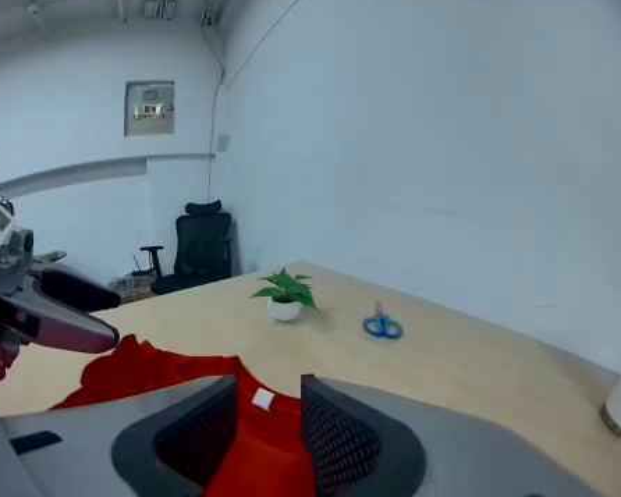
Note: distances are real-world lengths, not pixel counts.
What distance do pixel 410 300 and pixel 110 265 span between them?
2.35 m

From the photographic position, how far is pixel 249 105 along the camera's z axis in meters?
1.34

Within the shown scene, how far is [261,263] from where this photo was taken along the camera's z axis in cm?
148.4

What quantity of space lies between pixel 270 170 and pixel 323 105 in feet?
1.68

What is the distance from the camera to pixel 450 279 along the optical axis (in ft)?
1.78

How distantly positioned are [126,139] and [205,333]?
2054 mm

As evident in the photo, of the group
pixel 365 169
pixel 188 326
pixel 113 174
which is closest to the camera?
pixel 188 326

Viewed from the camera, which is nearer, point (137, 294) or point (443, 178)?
point (443, 178)

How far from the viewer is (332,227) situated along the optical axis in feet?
2.93

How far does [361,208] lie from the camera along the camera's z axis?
763mm

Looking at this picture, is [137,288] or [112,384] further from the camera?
[137,288]

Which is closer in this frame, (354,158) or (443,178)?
(443,178)

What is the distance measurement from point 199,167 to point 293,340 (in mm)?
2016

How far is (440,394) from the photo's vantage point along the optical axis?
8.88 inches

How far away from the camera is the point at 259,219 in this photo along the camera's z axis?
55.68 inches

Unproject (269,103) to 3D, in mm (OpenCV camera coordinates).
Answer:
(-213, -873, 1140)

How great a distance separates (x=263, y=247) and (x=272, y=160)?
561 millimetres

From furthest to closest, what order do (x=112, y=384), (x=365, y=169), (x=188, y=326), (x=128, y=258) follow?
(x=128, y=258), (x=365, y=169), (x=188, y=326), (x=112, y=384)

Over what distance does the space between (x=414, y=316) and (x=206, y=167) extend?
2076mm

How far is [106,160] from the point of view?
127.2 cm

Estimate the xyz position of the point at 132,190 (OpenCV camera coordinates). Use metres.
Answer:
(-1.591, -0.595, 1.510)

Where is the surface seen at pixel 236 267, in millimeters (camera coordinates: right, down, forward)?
(-711, 181, 1932)

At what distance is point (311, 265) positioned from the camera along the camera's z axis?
2.488 feet
